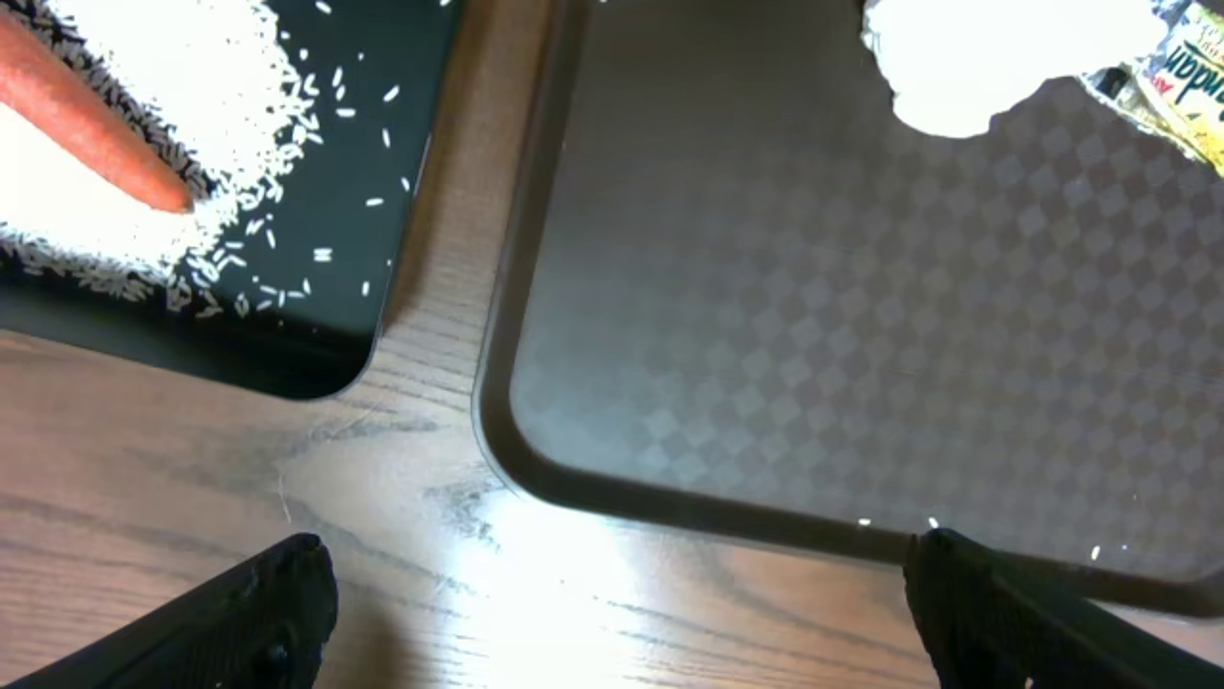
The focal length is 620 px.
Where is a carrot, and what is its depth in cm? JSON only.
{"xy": [44, 92], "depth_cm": 20.9}
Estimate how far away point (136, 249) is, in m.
0.240
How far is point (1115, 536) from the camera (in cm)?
31.0
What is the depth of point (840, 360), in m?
0.279
